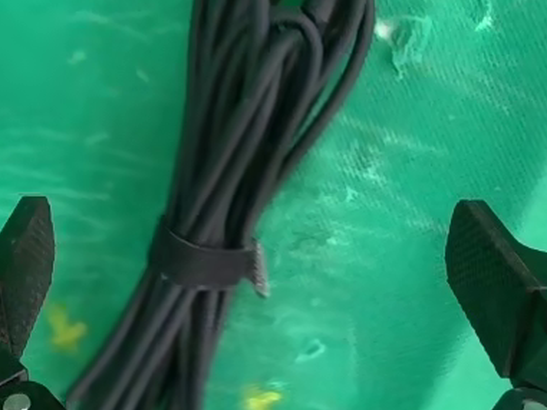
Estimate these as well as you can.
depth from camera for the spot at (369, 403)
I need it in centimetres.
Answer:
20.0 cm.
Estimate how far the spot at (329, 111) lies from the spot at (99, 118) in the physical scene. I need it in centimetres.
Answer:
6.3 cm.
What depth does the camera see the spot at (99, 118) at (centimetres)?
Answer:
17.0 cm.
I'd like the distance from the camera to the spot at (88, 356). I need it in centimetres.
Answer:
18.9 cm.
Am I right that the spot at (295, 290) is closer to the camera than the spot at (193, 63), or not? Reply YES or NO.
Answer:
NO.
